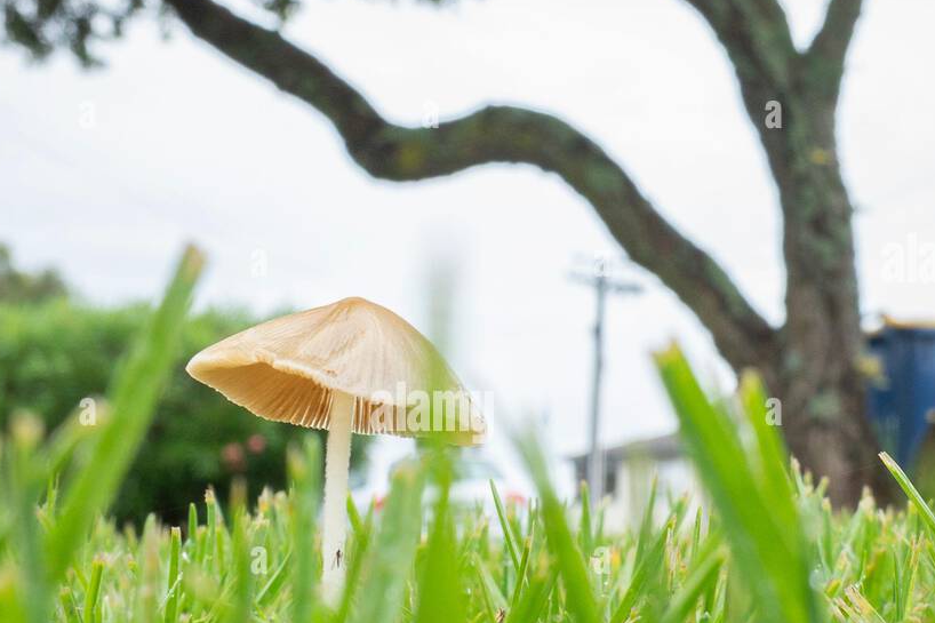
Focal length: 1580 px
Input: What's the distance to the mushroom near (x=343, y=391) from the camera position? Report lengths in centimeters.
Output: 16.5
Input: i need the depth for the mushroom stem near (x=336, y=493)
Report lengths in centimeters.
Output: 16.6
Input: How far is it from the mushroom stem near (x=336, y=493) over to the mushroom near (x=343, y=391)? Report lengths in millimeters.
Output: 11
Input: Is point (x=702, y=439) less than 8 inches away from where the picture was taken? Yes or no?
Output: Yes.
